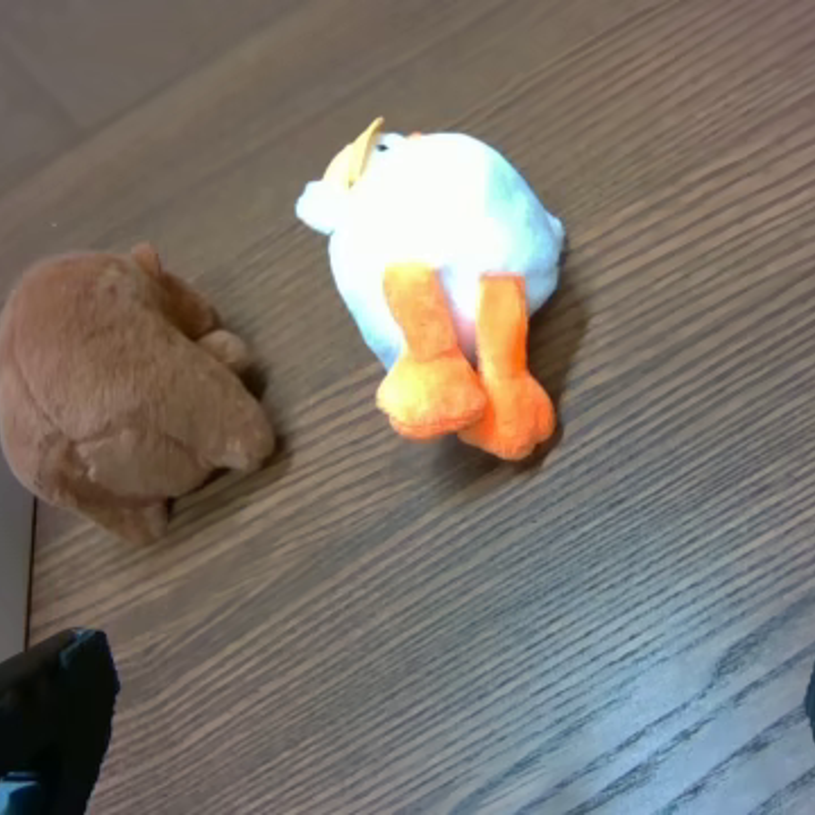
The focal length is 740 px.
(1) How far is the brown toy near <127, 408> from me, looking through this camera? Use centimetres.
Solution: 24.2 cm.
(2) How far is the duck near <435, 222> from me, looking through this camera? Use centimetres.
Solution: 22.7 cm.
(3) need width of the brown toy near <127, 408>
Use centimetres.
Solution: 10.1 cm.
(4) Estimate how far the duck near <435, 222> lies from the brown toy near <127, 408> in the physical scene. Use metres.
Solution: 0.118 m.
